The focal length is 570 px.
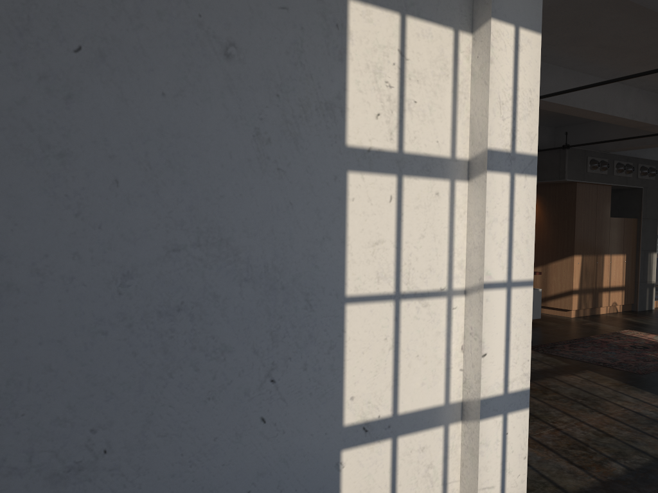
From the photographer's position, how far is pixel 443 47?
9.66 ft

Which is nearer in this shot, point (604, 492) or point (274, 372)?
point (274, 372)

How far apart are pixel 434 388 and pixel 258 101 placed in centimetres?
171

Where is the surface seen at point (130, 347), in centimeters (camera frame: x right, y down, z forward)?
(-84, 34, 215)

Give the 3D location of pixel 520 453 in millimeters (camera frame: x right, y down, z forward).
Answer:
(954, 1112, 3247)

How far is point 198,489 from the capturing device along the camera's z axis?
91.7 inches

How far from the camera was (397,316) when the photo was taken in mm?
2868

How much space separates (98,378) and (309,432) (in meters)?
0.97

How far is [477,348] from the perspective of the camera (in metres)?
3.06

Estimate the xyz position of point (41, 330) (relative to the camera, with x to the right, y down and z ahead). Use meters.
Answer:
(-1.08, 0.25, 1.98)

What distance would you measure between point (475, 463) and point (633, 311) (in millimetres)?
10995

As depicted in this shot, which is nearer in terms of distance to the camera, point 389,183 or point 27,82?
point 27,82

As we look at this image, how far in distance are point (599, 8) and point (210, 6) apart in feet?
16.0

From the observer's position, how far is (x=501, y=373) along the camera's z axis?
3125 millimetres

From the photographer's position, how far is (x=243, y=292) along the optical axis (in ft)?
7.86

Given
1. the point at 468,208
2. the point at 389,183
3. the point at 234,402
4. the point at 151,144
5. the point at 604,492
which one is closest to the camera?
the point at 151,144

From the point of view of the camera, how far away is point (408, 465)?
2.96 m

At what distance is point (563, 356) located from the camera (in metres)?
7.79

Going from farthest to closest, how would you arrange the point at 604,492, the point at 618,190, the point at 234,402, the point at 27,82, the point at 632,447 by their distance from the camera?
the point at 618,190 → the point at 632,447 → the point at 604,492 → the point at 234,402 → the point at 27,82

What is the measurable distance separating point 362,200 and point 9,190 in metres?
1.44

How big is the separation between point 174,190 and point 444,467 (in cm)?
205

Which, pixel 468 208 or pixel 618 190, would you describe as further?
pixel 618 190

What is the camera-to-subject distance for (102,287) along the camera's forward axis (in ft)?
6.83
